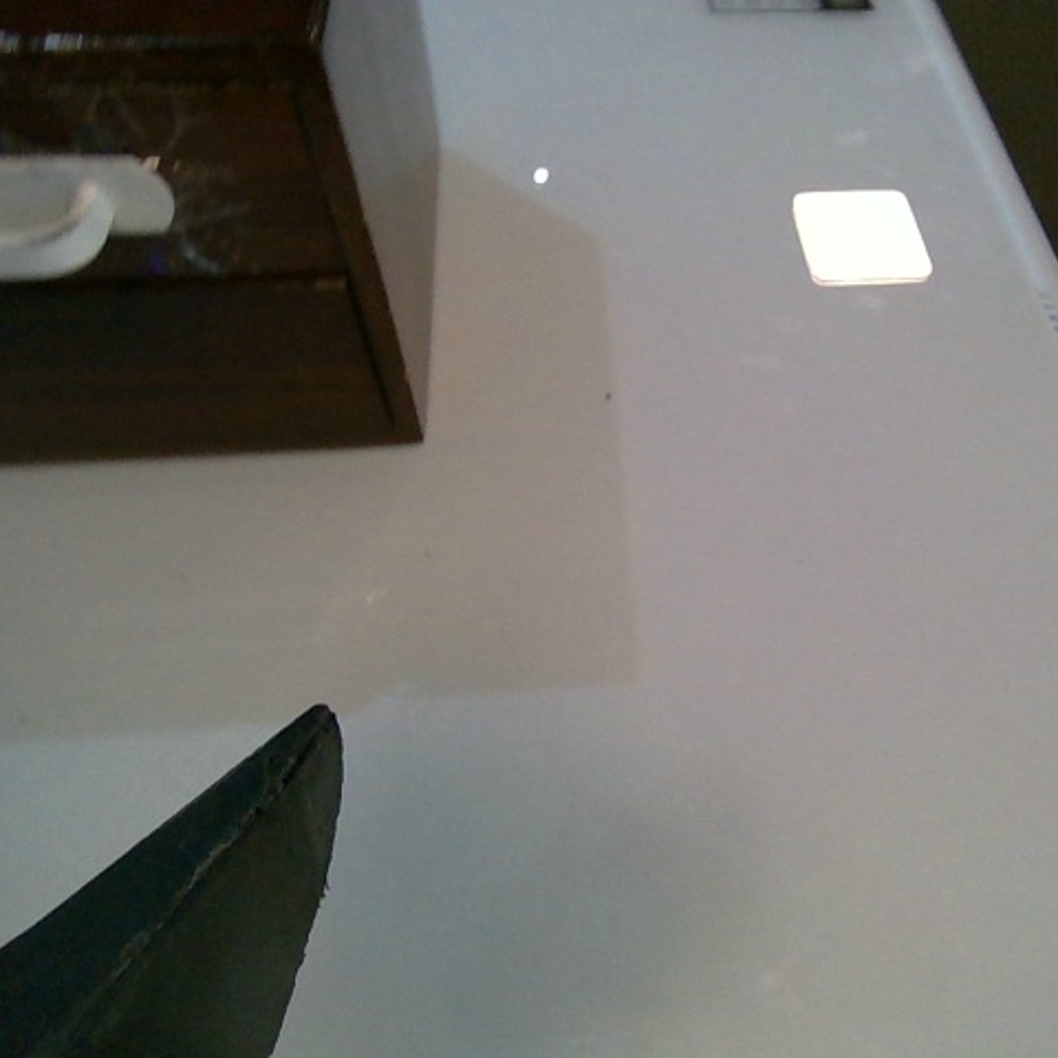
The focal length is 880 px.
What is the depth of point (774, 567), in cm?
43.4
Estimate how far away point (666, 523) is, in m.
0.44
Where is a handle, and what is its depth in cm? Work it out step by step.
Position in the image: (1, 219)
Opposite edges: (46, 159), (47, 276)
Span in the image = sqrt((47 - 46)^2 + (276 - 159)^2) = 117 px
True span ≈ 3.8 cm
Depth = focal length * true span / span in the image = 880 * 3.8 / 117 = 28.6 cm
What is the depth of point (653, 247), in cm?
55.3
